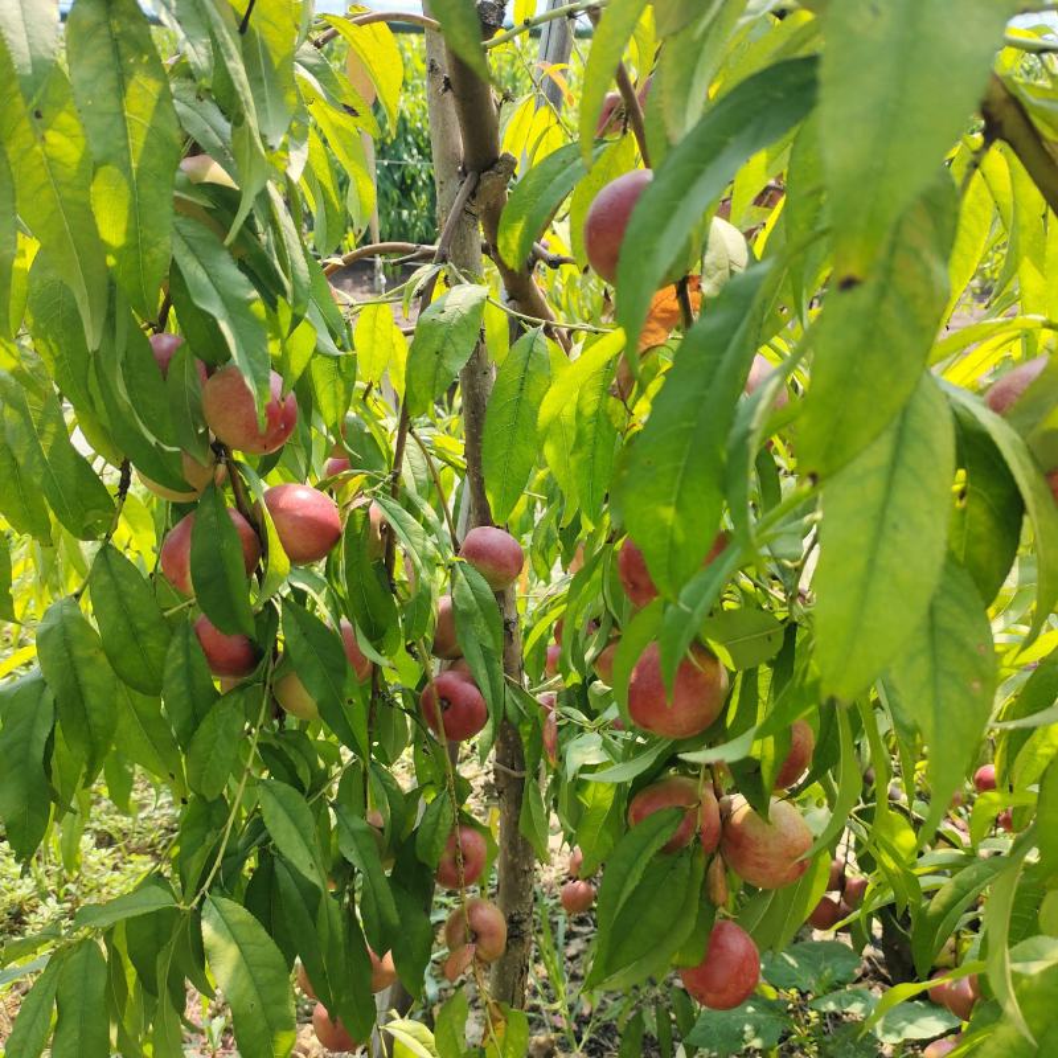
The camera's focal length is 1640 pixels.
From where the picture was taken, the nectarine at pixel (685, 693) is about 94.0 centimetres away.
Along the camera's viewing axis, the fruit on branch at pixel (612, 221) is 85.4 centimetres out.
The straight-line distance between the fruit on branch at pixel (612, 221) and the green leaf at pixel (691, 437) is 24.6 centimetres.
